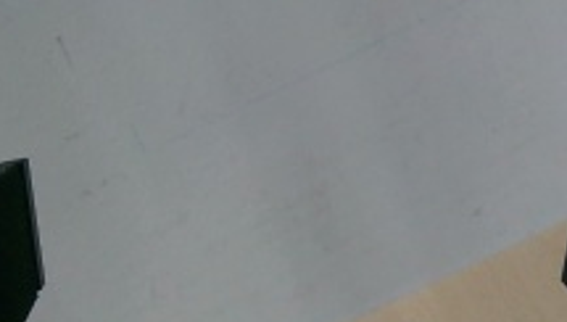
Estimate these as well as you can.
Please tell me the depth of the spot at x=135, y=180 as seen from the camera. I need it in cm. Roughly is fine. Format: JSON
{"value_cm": 27}
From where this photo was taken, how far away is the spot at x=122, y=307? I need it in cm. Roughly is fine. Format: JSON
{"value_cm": 28}
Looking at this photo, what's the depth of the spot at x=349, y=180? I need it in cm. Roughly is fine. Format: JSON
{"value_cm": 29}
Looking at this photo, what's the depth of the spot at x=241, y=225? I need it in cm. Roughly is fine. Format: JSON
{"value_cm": 28}
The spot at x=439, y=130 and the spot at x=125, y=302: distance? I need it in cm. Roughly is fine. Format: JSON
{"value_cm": 18}
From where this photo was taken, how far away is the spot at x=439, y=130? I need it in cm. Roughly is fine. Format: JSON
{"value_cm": 29}
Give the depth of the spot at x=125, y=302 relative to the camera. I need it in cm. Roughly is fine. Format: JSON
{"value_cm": 28}
